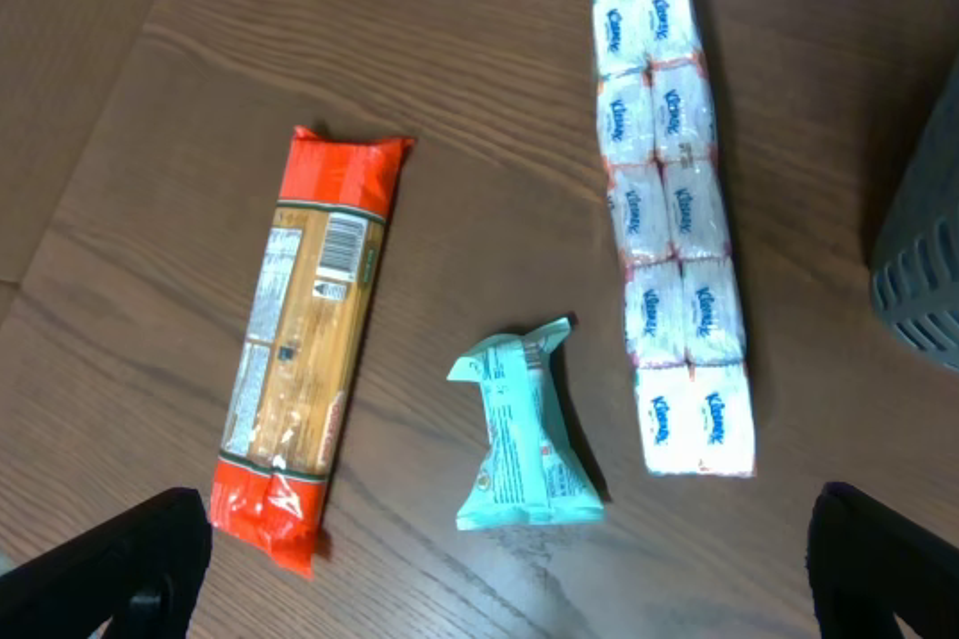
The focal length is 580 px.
the teal packet depth:
328 millimetres
the orange pasta packet estimated length:
277 millimetres
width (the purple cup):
not in the image
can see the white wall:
nope
